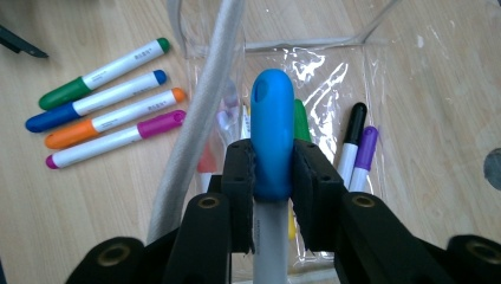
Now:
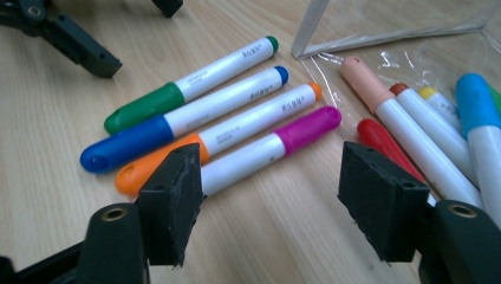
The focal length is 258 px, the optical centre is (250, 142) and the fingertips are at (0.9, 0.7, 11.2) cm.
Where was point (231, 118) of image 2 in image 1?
[115, 110]
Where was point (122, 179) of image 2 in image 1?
[47, 141]
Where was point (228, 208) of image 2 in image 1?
[108, 162]
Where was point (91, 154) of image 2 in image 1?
[30, 123]
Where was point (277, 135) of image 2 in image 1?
[136, 128]
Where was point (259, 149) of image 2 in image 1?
[124, 135]
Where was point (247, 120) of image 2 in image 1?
[122, 114]
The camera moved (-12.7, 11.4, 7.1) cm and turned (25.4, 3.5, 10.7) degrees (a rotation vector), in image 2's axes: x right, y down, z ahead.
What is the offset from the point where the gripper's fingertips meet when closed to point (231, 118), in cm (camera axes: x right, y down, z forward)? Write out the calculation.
Match in image 1: (115, 110)
Lens distortion: small
Without the rotation = (115, 110) rotated by (-25.4, -3.5, -10.7) degrees = (91, 259)
Parallax in y = 259 − 118 = 141 px
Pixels from centre = 259 − 142 = 117 px
Depth = (focal length × move down − pixels from centre × move ahead) ÷ parallax = (258 × 11.4 − 117 × 7.1) ÷ 141 = (2941.2 − 830.7) ÷ 141 = 2110.5 ÷ 141 = 15.0 cm
Right of the camera = (x − centre x) × depth ÷ focal length = (231 − 250) × 15.0 ÷ 258 = -1.1 cm
Down from the camera = (y − centre y) × depth ÷ focal length = (118 − 142) × 15.0 ÷ 258 = -1.4 cm
Offset = (right, down, depth) − fingertips = (-1.1, -1.4, 15.0) − (0.9, 0.7, 11.2) = (-2.0, -2.1, 3.8) cm
Would closing now pinch that exact spot? no
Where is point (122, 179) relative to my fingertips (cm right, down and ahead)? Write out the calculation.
Match in image 1: (47, 141)
Lens distortion: small
Without the rotation = (47, 141) rotated by (-25.4, -3.5, -10.7) degrees = (3, 317)
Parallax in y = 317 − 179 = 138 px
Pixels from centre = 317 − 142 = 175 px
Depth = (focal length × move down − pixels from centre × move ahead) ÷ parallax = (258 × 11.4 − 175 × 7.1) ÷ 138 = (2941.2 − 1242.5) ÷ 138 = 1698.7 ÷ 138 = 12.3 cm
Right of the camera = (x − centre x) × depth ÷ focal length = (122 − 250) × 12.3 ÷ 258 = -6.1 cm
Down from the camera = (y − centre y) × depth ÷ focal length = (179 − 142) × 12.3 ÷ 258 = 1.8 cm
Offset = (right, down, depth) − fingertips = (-6.1, 1.8, 12.3) − (0.9, 0.7, 11.2) = (-7.0, 1.1, 1.1) cm
Would closing now pinch that exact spot? no
